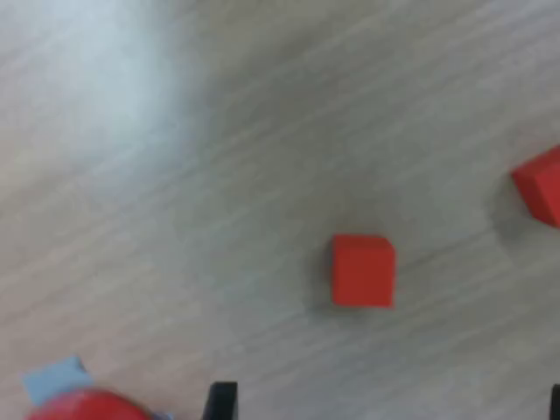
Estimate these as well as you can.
Measured in 3D, the distance from point (540, 195) to point (157, 156) is 16.5 cm.
The distance between the lens and point (349, 262) is 22.3 cm.
In camera coordinates, point (504, 95) has a depth of 23.4 cm.
For point (540, 195) versus point (353, 389), the deeper object is point (353, 389).
Relative to the camera, point (400, 249) sits at a depth of 24.8 cm.
Seen from the camera, point (253, 211) lies at a depth of 24.9 cm.
The distance from point (504, 95) to point (353, 389) is 15.3 cm.
In camera coordinates, point (157, 156) has a depth of 24.7 cm.
